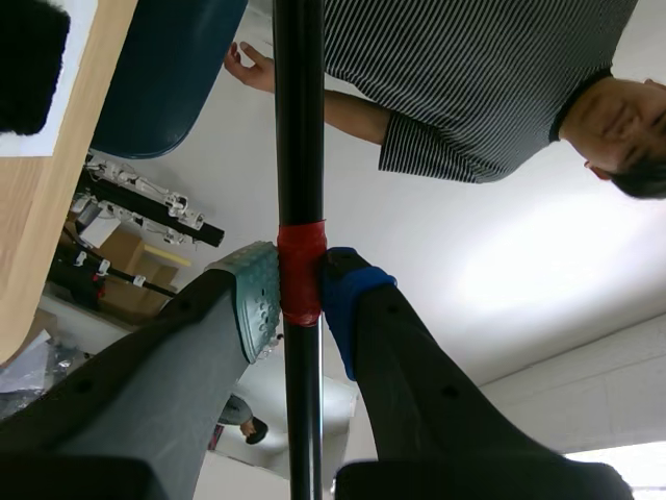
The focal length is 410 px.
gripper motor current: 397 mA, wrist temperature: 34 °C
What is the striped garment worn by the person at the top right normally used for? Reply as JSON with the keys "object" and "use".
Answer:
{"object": "striped shirt", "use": "worn to cover the upper body"}
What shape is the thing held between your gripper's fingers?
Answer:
It is long, straight and thin, like a cylinder.
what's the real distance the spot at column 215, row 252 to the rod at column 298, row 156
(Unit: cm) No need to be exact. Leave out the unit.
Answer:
231
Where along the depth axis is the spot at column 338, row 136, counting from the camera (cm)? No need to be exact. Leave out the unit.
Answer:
156
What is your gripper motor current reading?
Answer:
My gripper motor current reads 397 mA.
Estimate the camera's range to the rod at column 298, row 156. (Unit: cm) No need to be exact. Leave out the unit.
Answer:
11
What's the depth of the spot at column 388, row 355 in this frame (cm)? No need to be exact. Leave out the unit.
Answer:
8
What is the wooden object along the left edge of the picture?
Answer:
It looks like a wooden tabletop with a rounded corner.
